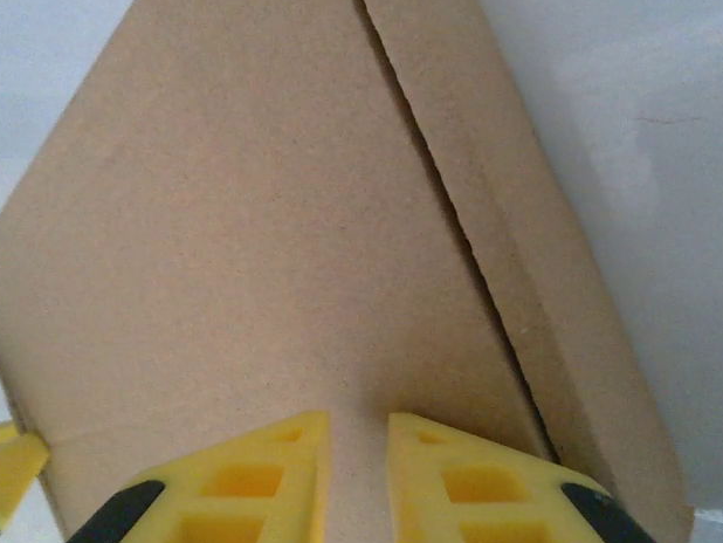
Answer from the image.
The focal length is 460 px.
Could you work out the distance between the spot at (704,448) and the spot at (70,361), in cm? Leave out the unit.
21.9
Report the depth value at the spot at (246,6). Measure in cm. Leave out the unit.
9.7
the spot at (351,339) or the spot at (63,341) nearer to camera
spot at (351,339)
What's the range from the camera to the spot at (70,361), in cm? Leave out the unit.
18.9
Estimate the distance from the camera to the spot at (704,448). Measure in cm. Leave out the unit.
11.1
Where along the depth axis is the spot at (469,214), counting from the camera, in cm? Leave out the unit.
8.5
